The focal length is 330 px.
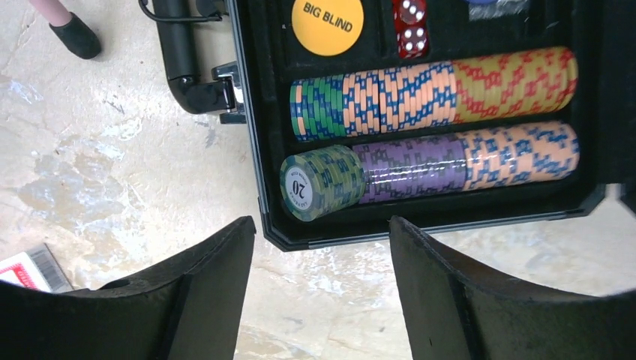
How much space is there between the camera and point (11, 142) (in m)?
0.242

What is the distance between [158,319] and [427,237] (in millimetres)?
86

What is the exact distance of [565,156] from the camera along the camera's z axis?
197mm

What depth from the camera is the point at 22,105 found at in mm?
237

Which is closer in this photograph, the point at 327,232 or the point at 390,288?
the point at 327,232

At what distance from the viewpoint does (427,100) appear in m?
0.192

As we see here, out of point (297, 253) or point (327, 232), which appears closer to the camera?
point (327, 232)

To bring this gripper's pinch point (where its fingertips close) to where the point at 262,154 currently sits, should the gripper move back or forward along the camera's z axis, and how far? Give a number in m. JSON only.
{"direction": "forward", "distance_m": 0.048}

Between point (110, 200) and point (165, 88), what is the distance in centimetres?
9.8

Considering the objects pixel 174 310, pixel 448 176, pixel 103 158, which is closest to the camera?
pixel 174 310

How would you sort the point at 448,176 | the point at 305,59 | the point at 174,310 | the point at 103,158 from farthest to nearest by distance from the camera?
1. the point at 103,158
2. the point at 305,59
3. the point at 448,176
4. the point at 174,310

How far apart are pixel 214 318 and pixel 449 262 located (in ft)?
0.230

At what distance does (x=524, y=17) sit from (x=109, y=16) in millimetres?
286

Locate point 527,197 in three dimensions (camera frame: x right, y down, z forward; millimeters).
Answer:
(135, 9, 214)

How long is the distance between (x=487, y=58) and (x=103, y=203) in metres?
0.291

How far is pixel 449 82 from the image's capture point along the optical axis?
19.0 centimetres

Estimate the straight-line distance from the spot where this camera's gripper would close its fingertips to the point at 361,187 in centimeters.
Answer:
6.0

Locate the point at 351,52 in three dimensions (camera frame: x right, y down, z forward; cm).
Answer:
(1.9, -9.0, 22.1)

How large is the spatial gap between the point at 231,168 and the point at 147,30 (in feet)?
0.369

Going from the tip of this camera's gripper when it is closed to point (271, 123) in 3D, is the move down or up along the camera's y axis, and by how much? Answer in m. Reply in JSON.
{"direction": "up", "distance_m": 0.064}

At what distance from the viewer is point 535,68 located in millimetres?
189

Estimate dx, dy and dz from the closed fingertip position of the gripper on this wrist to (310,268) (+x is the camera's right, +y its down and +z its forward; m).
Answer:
(-0.009, 0.041, 0.114)

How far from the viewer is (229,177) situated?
24.8 cm

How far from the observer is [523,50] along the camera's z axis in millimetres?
206

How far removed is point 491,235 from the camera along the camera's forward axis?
25.7 centimetres

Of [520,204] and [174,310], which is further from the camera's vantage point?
[520,204]

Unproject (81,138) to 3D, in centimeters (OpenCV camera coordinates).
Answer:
(-18.2, -3.5, 24.2)
